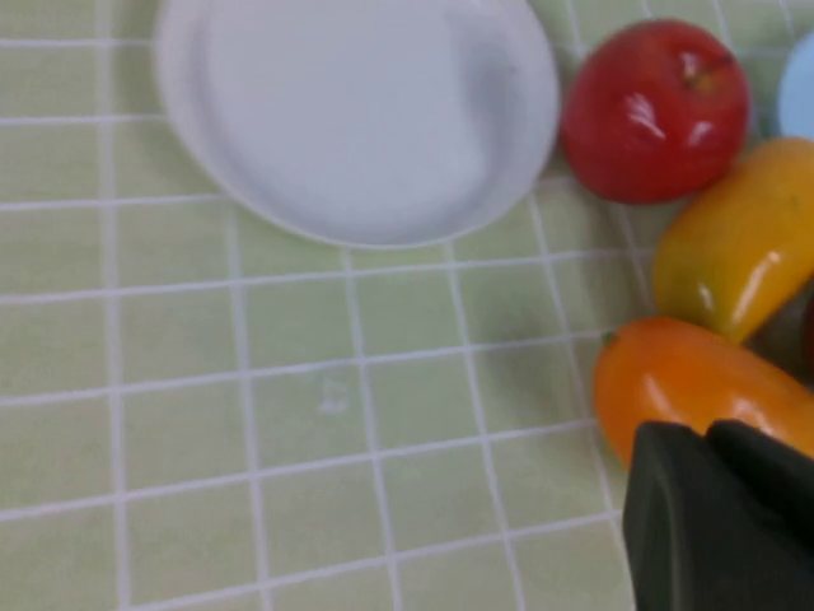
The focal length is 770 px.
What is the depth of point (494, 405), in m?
0.325
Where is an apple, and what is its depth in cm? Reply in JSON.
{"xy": [655, 111], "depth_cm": 31.7}
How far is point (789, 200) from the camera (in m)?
0.331
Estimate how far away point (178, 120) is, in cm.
32.2
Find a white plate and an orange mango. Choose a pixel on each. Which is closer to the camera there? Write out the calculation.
White plate: pixel (358, 115), depth ≈ 35.9 cm
Orange mango: pixel (681, 383), depth ≈ 28.7 cm
Depths: 28.7 < 35.9
Answer: orange mango
